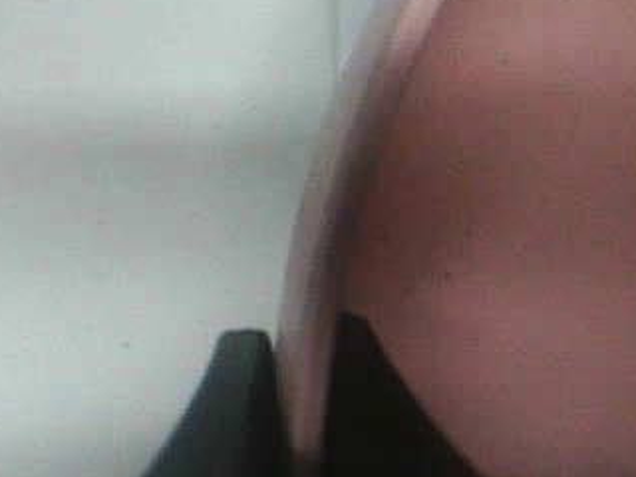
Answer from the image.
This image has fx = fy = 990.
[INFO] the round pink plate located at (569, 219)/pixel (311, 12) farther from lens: pixel (311, 12)
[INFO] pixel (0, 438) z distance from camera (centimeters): 18.8
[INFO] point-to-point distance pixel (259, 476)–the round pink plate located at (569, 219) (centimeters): 7.0
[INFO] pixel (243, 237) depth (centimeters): 19.4
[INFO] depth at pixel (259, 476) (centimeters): 9.3
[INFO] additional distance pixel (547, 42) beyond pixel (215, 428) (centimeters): 4.2
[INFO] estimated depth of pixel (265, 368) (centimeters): 10.6
